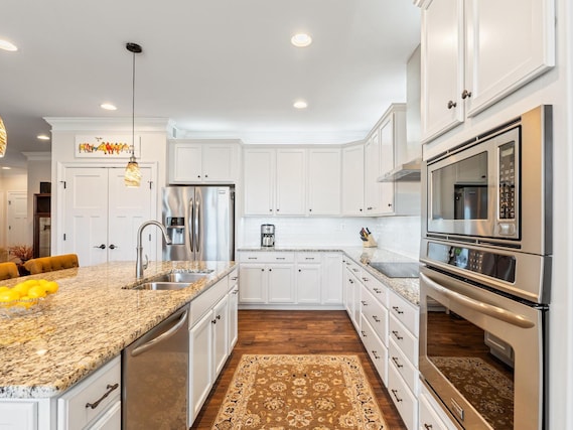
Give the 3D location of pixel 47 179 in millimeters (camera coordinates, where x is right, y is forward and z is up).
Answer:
(-5132, 6777, 762)

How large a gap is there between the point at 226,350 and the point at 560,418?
7.57 ft

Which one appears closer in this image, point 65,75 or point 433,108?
point 433,108

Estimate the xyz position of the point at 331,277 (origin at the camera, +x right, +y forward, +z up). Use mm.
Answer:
(648, 4278, -881)

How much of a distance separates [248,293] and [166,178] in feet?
6.50

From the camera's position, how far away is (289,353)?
292 centimetres

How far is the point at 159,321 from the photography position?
4.32ft

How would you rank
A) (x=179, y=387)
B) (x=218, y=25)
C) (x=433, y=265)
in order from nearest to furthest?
(x=433, y=265) < (x=179, y=387) < (x=218, y=25)

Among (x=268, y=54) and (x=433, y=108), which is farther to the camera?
(x=268, y=54)

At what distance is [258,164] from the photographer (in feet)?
15.1

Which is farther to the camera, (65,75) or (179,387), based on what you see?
(65,75)

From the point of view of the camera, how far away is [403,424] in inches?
75.5

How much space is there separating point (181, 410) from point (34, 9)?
2.68 m

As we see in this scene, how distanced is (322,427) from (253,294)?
2511mm

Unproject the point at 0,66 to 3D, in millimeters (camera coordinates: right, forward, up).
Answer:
(-2597, 2877, 1349)

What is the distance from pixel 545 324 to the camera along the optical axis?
0.71m

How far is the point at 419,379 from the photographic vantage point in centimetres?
145

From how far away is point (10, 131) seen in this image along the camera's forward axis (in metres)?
5.00

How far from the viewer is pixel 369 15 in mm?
2055

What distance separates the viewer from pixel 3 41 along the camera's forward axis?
2.47m

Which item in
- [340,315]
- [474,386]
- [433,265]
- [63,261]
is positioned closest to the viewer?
[474,386]

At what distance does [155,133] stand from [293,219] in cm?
234

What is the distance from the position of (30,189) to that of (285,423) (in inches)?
297
